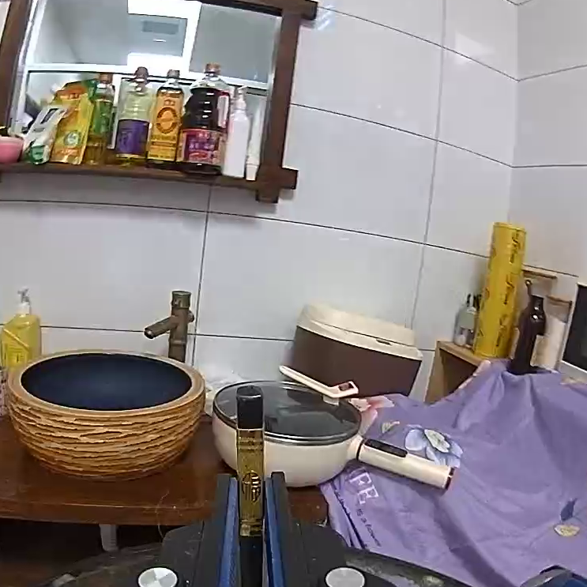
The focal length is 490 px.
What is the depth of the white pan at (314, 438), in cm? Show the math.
True span: about 44.3 cm
Edges: (213, 409), (447, 485)
Apparent span = sqrt((447 - 213)^2 + (485 - 409)^2) = 246 px
Depth = focal length * true span / apparent span = 490 * 44.3 / 246 = 88.2 cm
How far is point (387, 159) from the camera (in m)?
1.168
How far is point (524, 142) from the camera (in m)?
1.187
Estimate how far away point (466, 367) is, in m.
1.257
